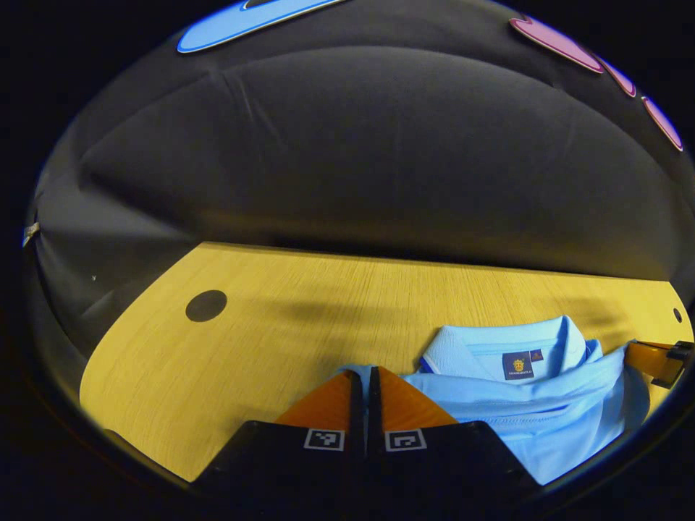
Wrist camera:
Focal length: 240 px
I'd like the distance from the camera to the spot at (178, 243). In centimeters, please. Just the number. 33.3
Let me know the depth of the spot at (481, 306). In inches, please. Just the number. 7.9
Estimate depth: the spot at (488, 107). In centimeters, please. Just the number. 11.9
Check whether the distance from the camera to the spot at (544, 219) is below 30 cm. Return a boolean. True
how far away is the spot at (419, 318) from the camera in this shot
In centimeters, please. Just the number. 19.8
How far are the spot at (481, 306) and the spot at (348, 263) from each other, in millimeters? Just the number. 160
